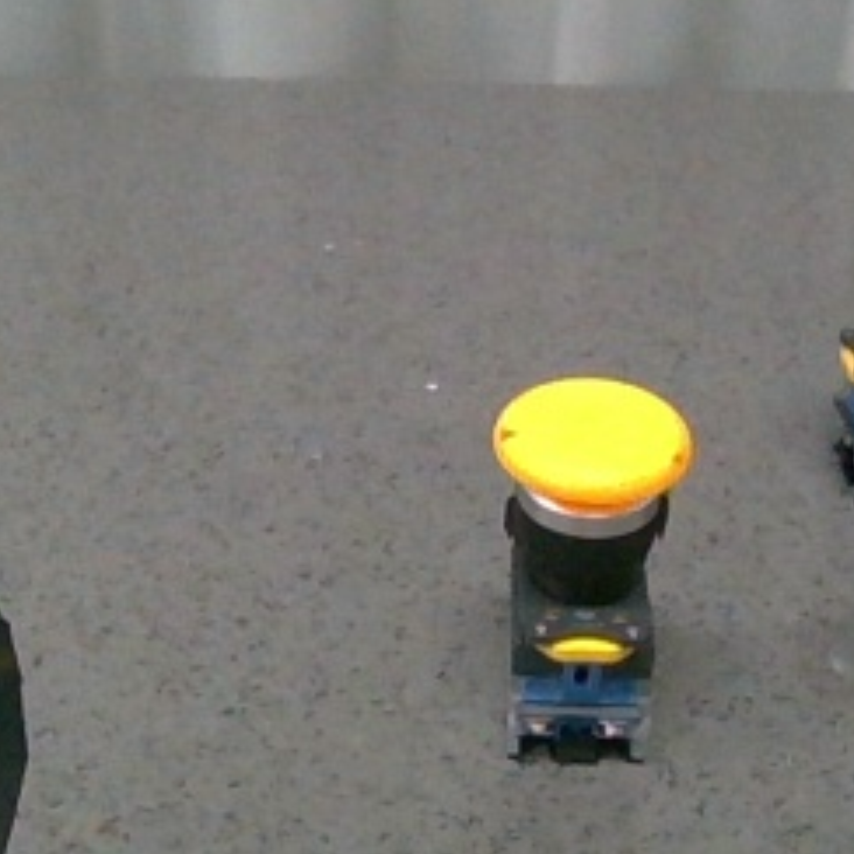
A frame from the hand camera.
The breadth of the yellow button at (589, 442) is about 37 millimetres.
